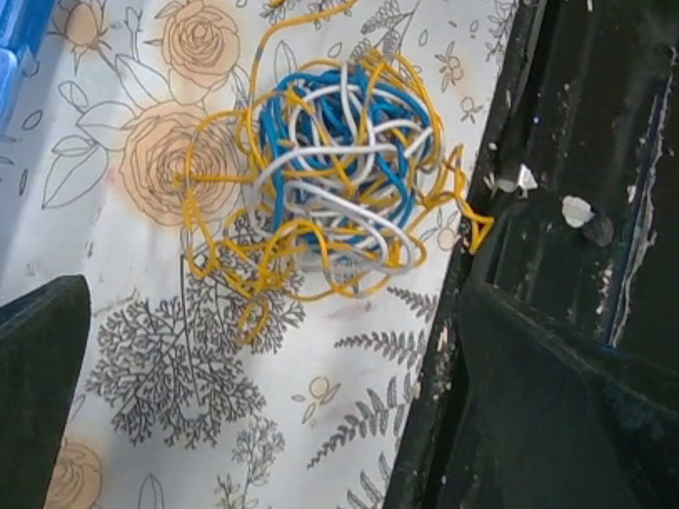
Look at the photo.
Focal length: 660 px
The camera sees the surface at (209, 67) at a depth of twenty-one centimetres.
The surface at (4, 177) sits nineteen centimetres from the camera.
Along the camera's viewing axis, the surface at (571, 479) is ten centimetres out.
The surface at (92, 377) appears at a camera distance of twenty centimetres.
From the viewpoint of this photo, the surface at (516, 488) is twelve centimetres away.
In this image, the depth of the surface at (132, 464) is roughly twenty-one centimetres.
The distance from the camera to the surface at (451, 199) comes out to twenty-five centimetres.
